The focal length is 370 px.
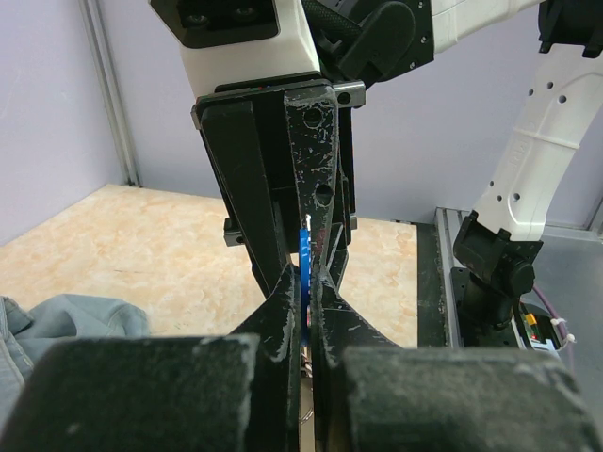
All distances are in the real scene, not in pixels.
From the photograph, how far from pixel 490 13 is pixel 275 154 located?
0.213 m

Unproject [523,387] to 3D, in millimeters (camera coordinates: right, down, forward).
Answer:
(19, 14, 32)

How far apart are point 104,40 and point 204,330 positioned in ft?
2.148

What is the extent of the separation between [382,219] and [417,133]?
0.204 m

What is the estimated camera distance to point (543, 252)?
64.4cm

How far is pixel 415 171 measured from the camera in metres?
0.748

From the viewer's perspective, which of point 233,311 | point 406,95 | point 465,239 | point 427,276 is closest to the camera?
point 465,239

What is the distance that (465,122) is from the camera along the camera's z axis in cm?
67.9

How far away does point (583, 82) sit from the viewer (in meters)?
0.329

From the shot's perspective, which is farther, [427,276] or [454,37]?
[427,276]

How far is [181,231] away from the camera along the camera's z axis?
2.263 feet

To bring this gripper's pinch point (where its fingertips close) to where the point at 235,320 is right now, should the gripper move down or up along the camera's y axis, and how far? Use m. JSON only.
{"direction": "down", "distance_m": 0.108}

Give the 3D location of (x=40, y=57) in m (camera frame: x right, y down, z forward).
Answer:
(-0.481, -0.306, 0.659)

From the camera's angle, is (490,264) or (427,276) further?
(427,276)

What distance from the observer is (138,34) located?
2.436 ft

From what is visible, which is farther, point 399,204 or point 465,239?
point 399,204

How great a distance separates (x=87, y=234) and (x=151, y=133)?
0.295m

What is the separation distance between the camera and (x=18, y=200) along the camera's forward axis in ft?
2.170

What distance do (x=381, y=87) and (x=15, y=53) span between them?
2.083 feet

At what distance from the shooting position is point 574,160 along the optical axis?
0.659m

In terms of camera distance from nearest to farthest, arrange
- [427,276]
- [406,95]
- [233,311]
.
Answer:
[233,311]
[427,276]
[406,95]

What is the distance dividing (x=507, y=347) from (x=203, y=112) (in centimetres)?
46.6

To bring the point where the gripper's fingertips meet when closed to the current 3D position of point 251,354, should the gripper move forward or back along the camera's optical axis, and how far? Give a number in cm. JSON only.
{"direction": "back", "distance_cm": 11.0}

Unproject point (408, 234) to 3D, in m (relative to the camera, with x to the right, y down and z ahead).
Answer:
(0.192, 0.016, 0.693)

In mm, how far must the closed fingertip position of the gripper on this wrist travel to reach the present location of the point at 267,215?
32

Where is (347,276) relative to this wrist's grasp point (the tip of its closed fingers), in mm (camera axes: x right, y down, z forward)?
(64, 60, 436)

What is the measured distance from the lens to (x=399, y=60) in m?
0.233
